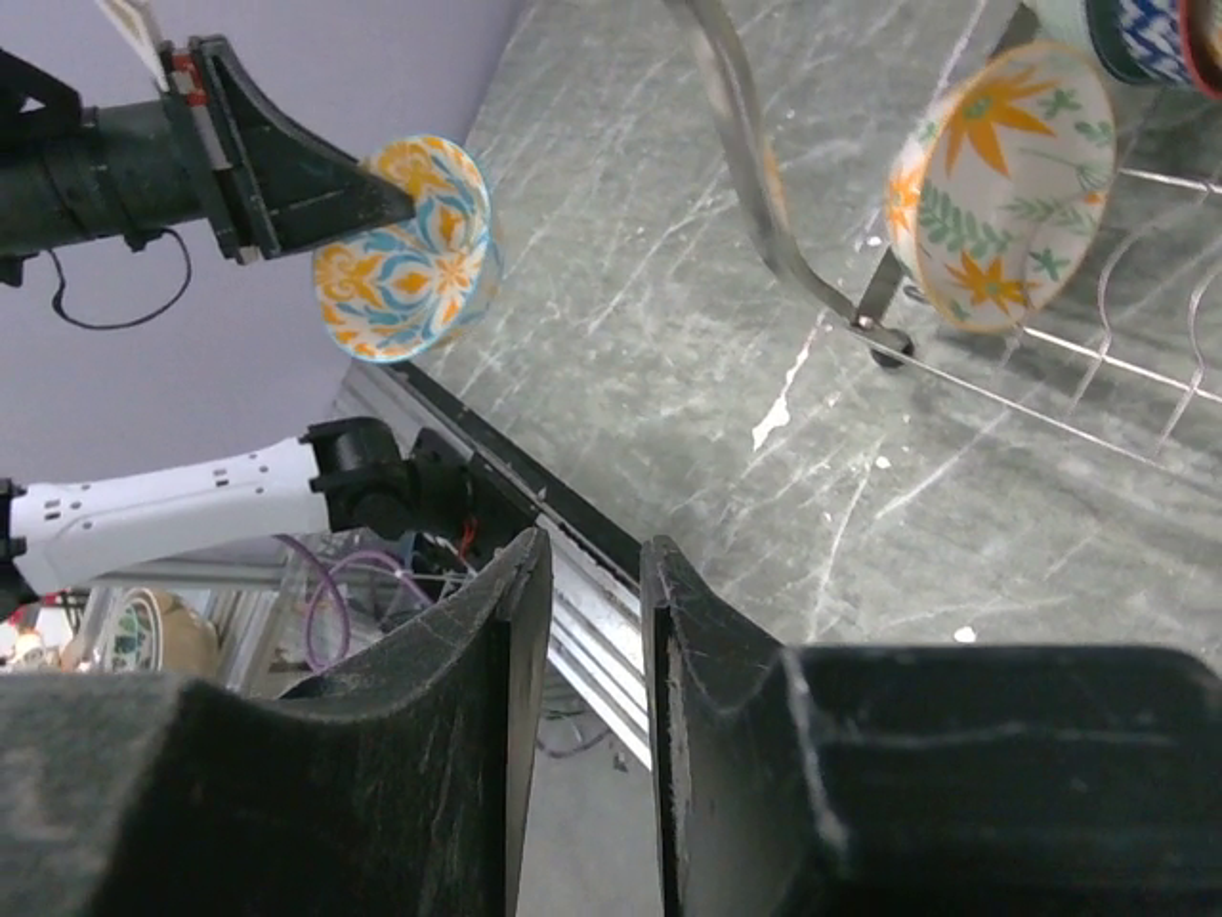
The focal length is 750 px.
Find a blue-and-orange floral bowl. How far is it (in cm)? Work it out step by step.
Location: (401, 287)
Edge pixels: (313, 272), (496, 226)
Span in the image = sqrt((496 - 313)^2 + (272 - 226)^2) = 189 px
True span ≈ 10.9 cm
Distance = focal length * true span / span in the image = 750 * 10.9 / 189 = 43.3 cm
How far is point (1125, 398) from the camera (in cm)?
36.9
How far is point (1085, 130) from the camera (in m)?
0.341
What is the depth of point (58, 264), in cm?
65.3
